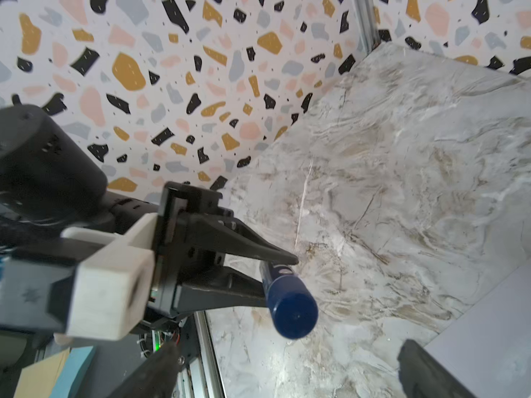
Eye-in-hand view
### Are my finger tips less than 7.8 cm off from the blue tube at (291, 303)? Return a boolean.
true

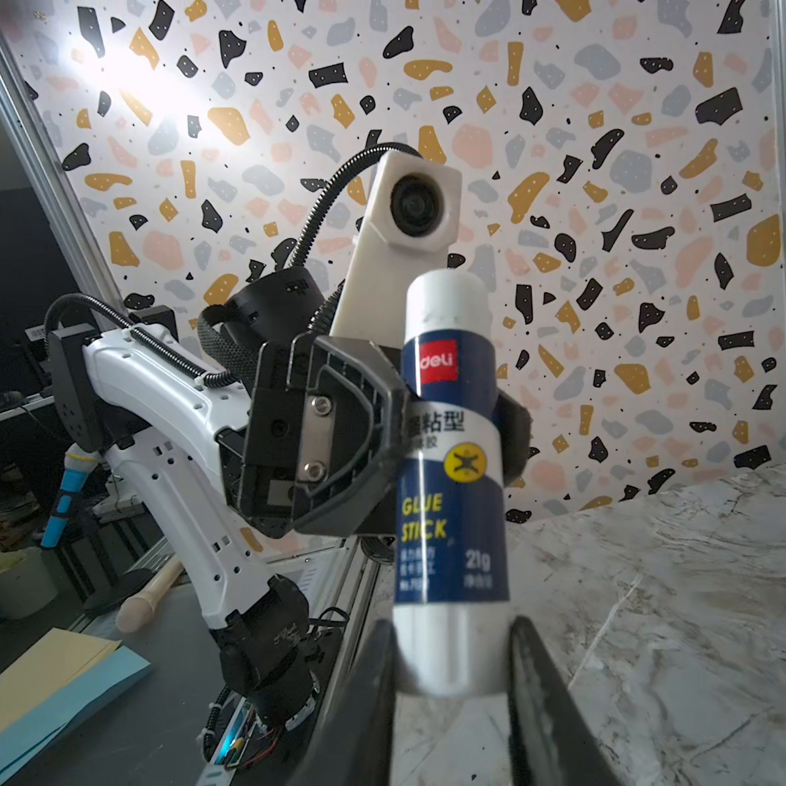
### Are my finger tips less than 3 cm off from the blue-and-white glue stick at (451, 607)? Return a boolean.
true

